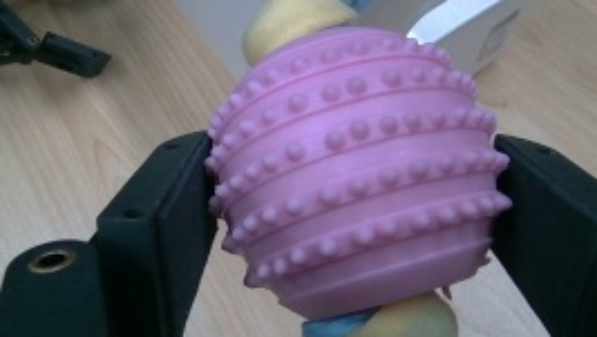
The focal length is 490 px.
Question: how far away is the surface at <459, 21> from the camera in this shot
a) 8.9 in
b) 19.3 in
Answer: a

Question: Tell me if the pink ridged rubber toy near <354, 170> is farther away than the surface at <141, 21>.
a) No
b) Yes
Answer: a

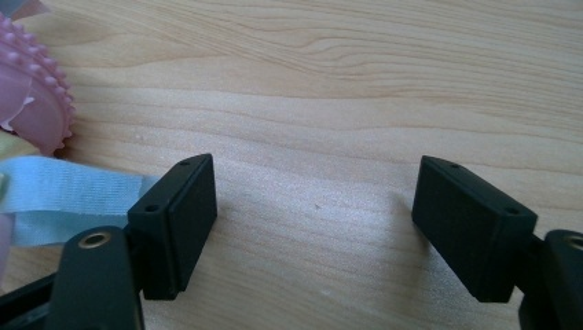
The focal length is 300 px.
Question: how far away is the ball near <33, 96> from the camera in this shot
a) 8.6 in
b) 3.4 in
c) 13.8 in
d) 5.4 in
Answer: b

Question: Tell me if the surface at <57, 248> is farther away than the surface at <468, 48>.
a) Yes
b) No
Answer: b

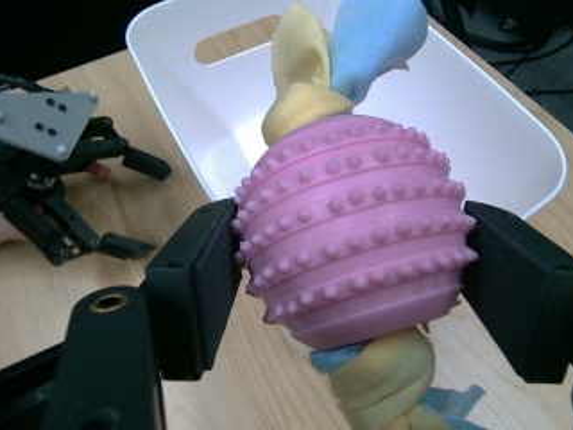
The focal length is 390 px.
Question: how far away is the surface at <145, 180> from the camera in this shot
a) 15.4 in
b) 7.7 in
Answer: a

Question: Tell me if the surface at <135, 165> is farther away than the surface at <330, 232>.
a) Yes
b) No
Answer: a

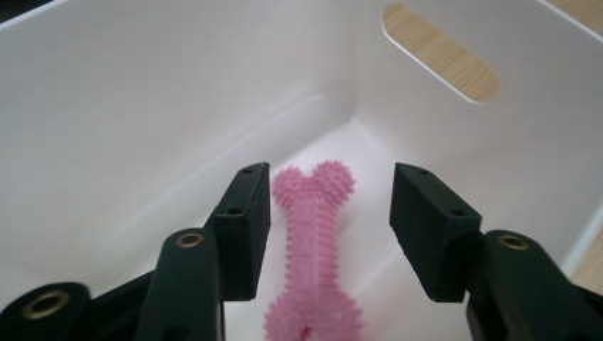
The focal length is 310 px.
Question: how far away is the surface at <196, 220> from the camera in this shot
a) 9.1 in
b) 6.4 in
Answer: a

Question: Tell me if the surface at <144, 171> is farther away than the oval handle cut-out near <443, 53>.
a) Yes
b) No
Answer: b

